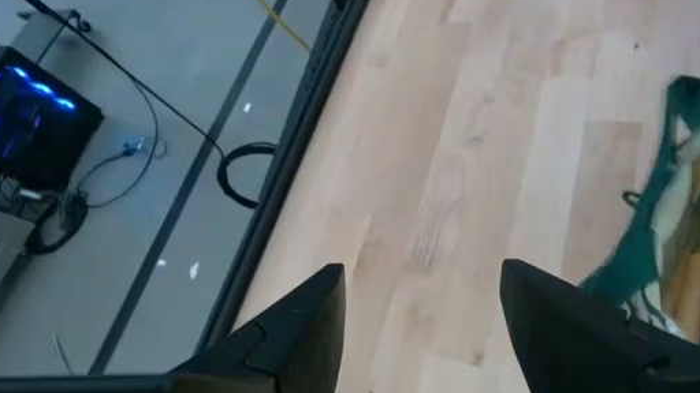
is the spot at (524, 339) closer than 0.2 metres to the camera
yes

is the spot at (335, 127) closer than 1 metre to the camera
yes

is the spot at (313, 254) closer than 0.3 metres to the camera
no

